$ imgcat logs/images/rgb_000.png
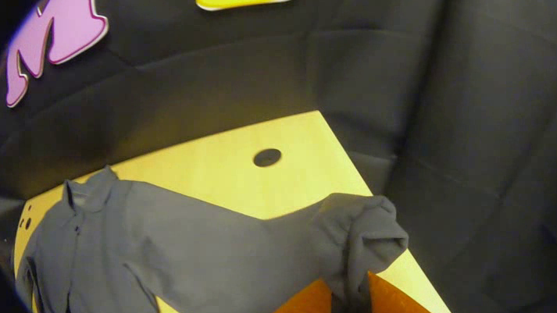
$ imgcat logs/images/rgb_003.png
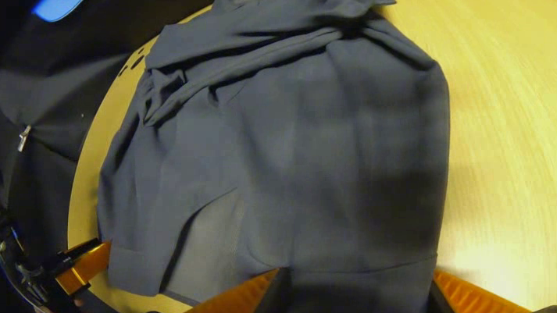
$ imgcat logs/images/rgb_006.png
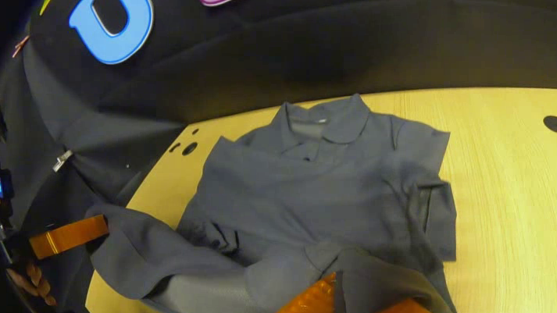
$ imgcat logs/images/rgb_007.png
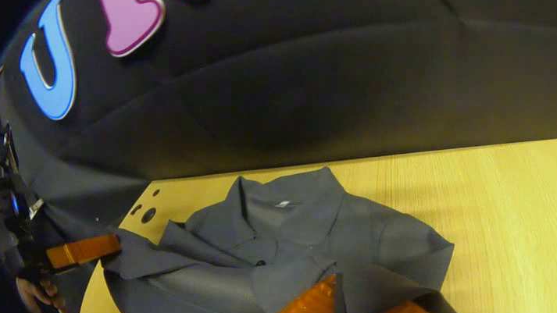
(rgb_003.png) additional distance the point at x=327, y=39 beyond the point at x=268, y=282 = 3.6in
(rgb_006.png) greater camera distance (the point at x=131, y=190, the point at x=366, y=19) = the point at x=131, y=190
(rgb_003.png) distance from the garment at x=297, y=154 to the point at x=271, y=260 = 3.5in
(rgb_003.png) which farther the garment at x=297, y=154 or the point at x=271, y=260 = the garment at x=297, y=154
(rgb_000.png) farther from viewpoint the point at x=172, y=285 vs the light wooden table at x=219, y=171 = the light wooden table at x=219, y=171
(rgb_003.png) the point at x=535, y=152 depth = 4.4in
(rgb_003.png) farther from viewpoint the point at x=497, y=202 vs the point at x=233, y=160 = the point at x=233, y=160
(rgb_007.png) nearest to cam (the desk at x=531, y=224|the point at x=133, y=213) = the desk at x=531, y=224
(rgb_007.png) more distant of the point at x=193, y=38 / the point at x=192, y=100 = the point at x=192, y=100
